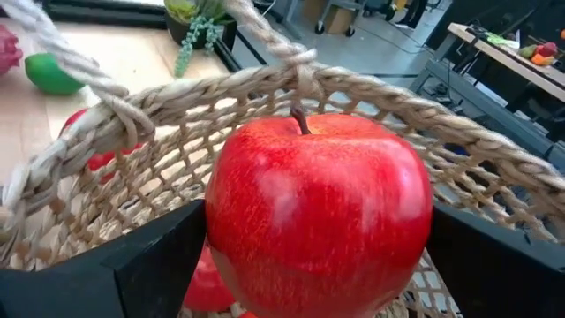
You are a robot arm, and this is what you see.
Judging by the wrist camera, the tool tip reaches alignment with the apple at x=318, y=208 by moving up.
